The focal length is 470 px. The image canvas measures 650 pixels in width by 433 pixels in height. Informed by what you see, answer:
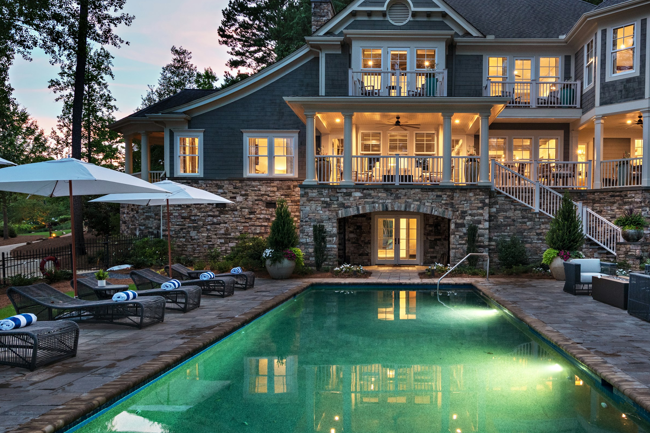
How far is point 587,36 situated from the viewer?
634 inches

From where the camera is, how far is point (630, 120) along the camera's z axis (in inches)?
599

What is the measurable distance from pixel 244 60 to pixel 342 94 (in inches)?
728

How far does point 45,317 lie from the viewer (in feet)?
27.3

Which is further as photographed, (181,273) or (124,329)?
(181,273)

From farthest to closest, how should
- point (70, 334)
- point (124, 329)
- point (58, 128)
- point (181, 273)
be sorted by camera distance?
1. point (58, 128)
2. point (181, 273)
3. point (124, 329)
4. point (70, 334)

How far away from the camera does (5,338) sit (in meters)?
6.17

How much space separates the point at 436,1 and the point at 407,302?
1202cm

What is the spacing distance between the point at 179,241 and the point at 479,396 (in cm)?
1515

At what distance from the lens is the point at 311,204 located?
609 inches

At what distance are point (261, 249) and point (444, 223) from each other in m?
6.46

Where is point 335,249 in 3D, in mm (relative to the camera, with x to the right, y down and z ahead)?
(411, 1029, 15386)

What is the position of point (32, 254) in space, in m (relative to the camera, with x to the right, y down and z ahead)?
(-10.83, 1.38, 19.70)

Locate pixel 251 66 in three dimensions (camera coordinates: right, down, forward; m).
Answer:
(-4.98, -10.68, 34.22)

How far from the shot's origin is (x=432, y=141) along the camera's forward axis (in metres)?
18.1

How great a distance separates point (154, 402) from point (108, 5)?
19.7 metres

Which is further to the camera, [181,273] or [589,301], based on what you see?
[181,273]

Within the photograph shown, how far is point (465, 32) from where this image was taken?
17611mm

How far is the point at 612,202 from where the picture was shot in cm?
1502

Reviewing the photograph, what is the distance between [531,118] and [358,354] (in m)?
14.1

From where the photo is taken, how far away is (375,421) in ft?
15.4

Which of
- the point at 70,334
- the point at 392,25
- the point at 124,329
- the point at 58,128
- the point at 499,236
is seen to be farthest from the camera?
the point at 58,128
